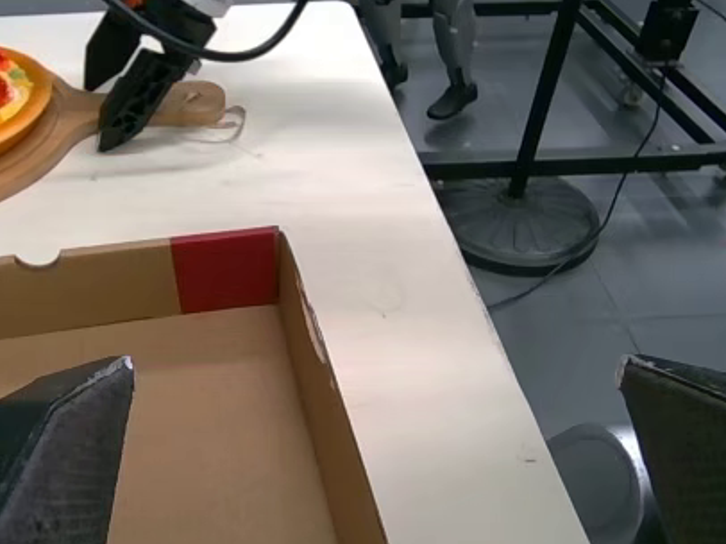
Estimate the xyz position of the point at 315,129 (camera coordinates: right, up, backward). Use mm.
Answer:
(-32, 93, -469)

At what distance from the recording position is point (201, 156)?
43.5 cm

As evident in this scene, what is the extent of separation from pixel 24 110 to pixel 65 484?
40.6 cm

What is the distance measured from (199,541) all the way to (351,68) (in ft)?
1.26

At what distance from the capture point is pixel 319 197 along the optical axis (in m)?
0.41

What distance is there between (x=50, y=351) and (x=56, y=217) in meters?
0.11

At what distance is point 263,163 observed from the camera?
1.424 feet

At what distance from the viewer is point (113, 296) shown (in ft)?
1.03

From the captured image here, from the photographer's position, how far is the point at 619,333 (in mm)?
1267

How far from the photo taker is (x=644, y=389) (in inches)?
3.81

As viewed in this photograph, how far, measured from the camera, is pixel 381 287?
0.36m

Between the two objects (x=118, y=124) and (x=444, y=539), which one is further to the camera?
(x=118, y=124)

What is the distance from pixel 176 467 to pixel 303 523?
54 mm

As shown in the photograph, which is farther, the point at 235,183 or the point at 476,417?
the point at 235,183

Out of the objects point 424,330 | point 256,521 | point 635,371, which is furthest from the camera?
point 424,330

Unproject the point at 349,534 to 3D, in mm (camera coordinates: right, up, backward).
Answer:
(-5, -91, -239)

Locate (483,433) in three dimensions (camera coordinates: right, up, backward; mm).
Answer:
(51, -69, -299)

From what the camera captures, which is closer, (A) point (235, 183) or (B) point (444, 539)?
(B) point (444, 539)

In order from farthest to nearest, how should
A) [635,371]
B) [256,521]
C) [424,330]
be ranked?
[424,330] → [256,521] → [635,371]

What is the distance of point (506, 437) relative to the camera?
0.30 metres

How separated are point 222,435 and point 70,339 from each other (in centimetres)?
9.1

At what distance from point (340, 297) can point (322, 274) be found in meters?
0.02

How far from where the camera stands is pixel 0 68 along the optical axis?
0.45 metres
